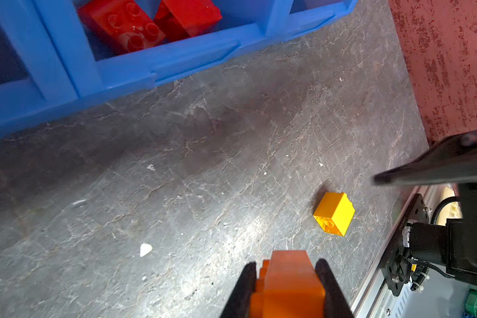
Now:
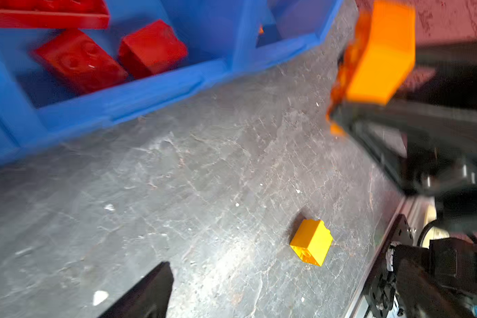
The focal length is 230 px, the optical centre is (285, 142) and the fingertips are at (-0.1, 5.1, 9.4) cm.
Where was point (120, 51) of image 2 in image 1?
[158, 14]
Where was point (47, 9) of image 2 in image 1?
out of view
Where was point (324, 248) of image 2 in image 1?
[347, 219]
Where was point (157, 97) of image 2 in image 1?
[196, 59]
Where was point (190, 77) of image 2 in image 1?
[227, 40]
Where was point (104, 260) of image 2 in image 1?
[147, 216]
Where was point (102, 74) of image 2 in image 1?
[144, 34]
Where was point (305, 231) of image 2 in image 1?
[328, 202]
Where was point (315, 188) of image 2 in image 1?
[337, 163]
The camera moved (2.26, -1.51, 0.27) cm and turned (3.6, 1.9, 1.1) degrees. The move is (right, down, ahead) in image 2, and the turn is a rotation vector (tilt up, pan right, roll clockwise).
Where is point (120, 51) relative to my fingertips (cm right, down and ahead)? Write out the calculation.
In image 1: (158, 14)
Lens distortion: small
With the camera's turn undone = (158, 14) rotated by (-3.6, -1.9, -1.1) degrees = (150, 33)
Parallax in x = 150 - 120 = 30 px
Pixels from centre = 150 - 285 = -135 px
Depth = (focal length × move right - pixels from centre × move ahead) / parallax = (230 × 2.26 - (-135) × 0.27) / 30 = (519.8 - (-36.45)) / 30 = 556.25 / 30 = 18.5 cm
Right of the camera ≈ -13.2 cm
Down from the camera ≈ -6.9 cm
Offset = (right, down, depth) - fingertips = (-13.2, -6.9, 18.5) - (-0.1, 5.1, 9.4) = (-13.1, -12.0, 9.1) cm
If I closed now, would that point be between the fingertips? no
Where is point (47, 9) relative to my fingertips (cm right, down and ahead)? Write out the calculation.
In image 1: out of view, so can't triangulate
Depth by eye ≈ 15.7 cm
Right of the camera ≈ -16.3 cm
Down from the camera ≈ -8.5 cm
Offset = (right, down, depth) - fingertips = (-16.3, -8.5, 15.7) - (-0.1, 5.1, 9.4) = (-16.2, -13.6, 6.3) cm
If I closed now, would that point be between the fingertips? no
